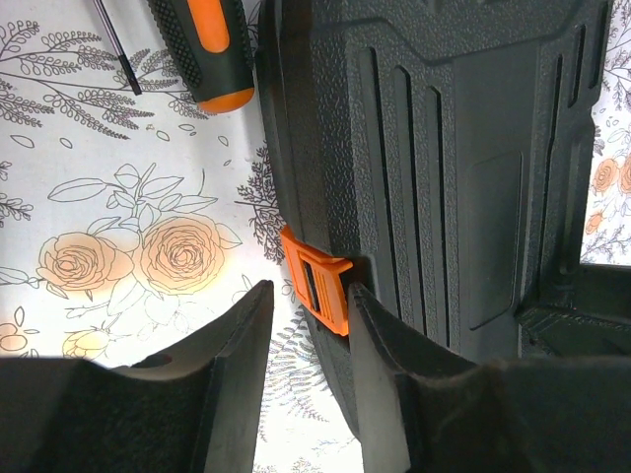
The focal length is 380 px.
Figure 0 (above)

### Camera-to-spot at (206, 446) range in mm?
65 mm

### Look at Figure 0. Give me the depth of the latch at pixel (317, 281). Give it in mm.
156 mm

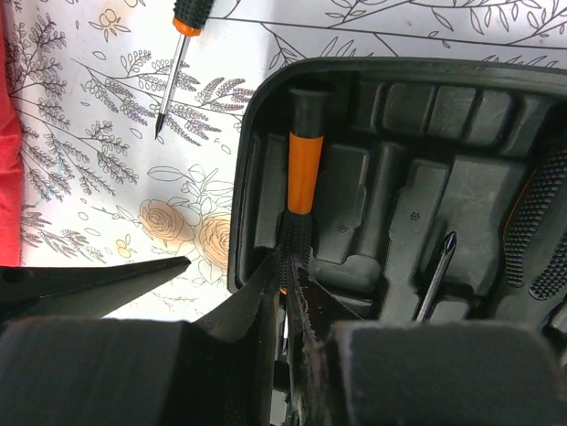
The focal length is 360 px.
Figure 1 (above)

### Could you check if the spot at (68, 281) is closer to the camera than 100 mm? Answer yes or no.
no

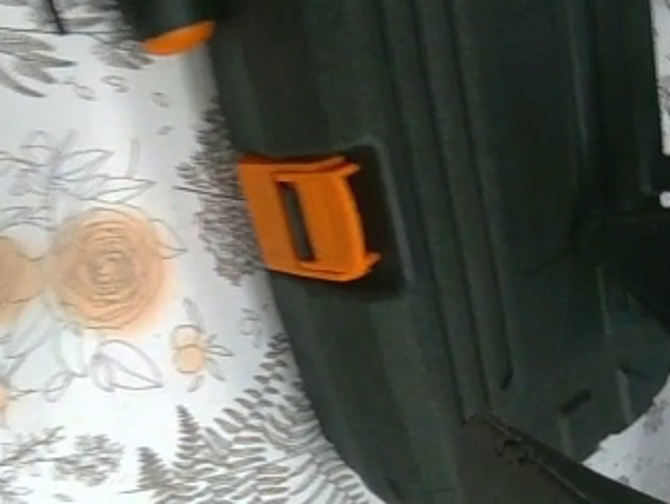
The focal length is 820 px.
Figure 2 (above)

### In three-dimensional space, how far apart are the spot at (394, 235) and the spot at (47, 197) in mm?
102 mm

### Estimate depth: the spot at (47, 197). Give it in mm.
238 mm

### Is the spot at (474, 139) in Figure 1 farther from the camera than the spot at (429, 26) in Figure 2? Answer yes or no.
no

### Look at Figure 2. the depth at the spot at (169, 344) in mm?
269 mm

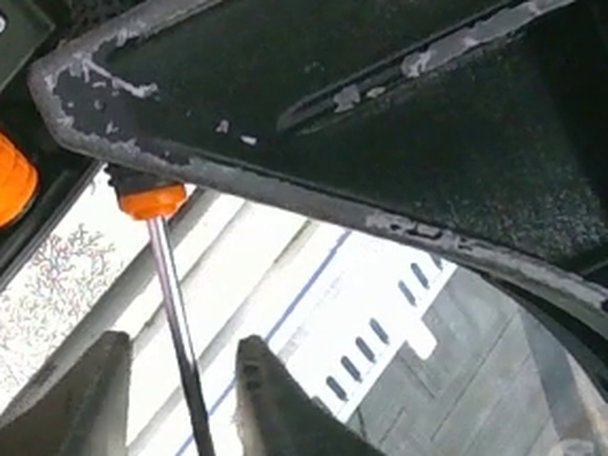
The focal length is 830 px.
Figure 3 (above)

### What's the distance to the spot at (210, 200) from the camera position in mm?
310 mm

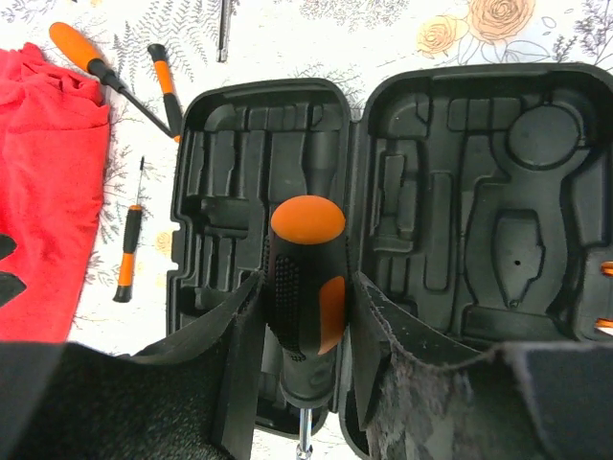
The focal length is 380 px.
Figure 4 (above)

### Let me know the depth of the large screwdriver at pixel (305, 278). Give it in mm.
115 mm

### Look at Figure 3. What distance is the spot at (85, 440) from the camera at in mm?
90 mm

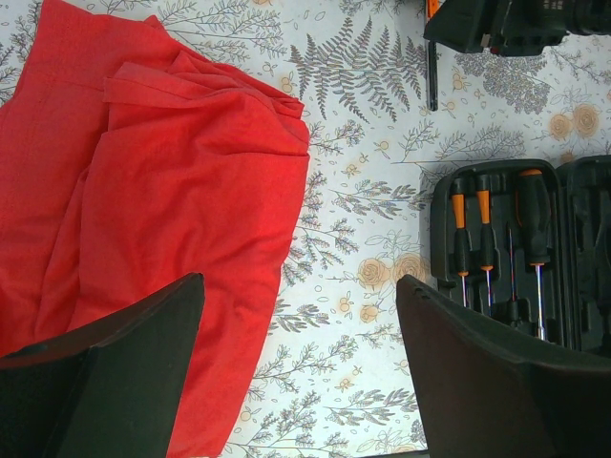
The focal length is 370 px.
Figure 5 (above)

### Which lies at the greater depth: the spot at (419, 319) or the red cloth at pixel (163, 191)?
the red cloth at pixel (163, 191)

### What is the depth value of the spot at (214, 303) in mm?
288 mm

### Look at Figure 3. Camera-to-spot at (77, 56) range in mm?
110 mm

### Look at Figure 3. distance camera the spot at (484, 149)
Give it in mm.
115 mm

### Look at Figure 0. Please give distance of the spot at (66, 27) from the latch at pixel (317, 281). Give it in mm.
128 mm

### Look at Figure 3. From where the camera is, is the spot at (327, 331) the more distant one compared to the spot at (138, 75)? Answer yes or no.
yes

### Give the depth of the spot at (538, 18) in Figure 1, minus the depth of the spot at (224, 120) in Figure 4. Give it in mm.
-193 mm

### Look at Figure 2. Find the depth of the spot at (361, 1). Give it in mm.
216 mm

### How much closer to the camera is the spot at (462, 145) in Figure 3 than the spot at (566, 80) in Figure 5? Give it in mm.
304 mm

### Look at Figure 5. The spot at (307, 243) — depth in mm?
337 mm

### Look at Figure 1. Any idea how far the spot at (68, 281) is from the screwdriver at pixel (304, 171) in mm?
108 mm

